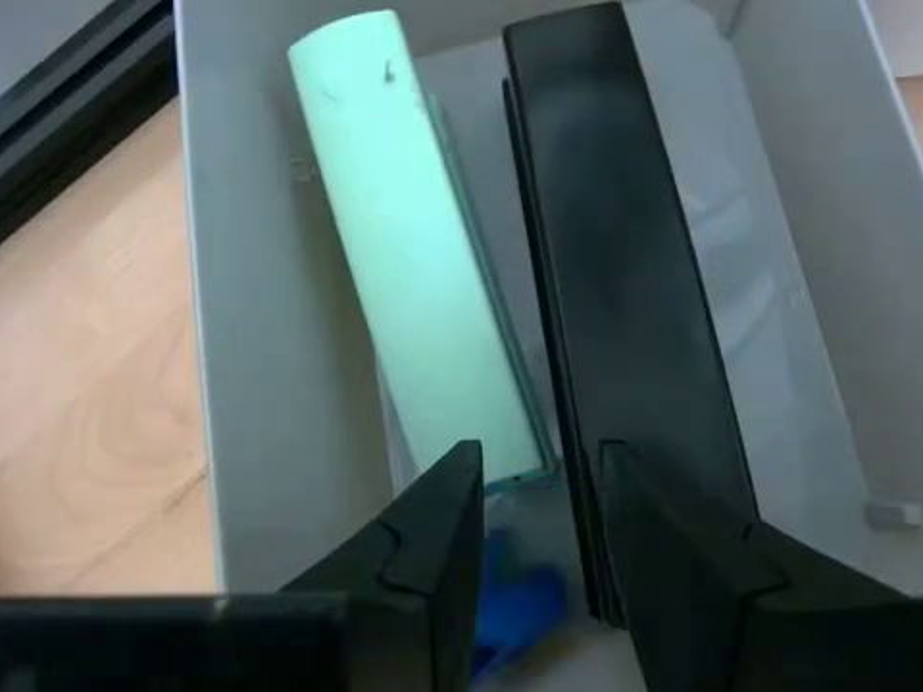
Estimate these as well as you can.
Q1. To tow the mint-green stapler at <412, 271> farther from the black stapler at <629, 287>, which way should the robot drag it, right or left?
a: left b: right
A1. a

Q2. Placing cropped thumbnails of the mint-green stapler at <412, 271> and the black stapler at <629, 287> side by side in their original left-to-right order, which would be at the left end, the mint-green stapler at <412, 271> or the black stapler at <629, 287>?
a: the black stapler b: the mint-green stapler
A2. b

